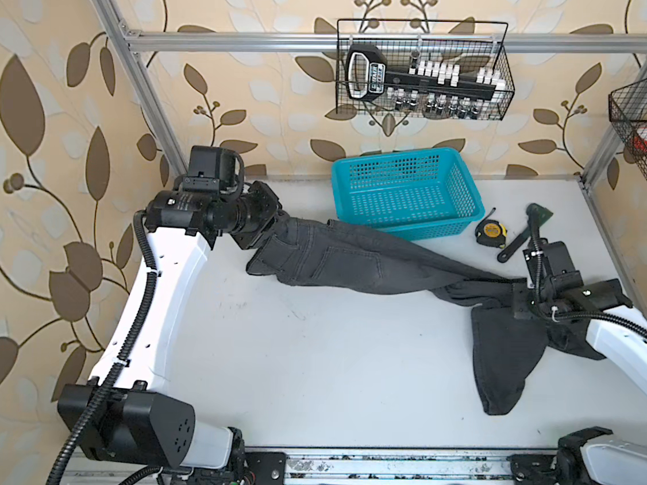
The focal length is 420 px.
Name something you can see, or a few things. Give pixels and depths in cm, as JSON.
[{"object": "dark green pipe wrench", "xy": [539, 213], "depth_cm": 112.9}, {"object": "yellow black tape measure", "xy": [490, 232], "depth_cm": 106.6}]
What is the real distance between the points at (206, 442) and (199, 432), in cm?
3.2
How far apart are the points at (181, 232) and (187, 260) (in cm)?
3.7
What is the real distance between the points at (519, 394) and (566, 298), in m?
0.335
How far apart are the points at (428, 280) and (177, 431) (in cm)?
55.8
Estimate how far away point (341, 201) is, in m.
1.042
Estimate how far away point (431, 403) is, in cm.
85.5
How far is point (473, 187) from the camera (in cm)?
106.9
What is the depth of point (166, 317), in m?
0.446
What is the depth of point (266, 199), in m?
0.670
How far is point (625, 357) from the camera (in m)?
0.523
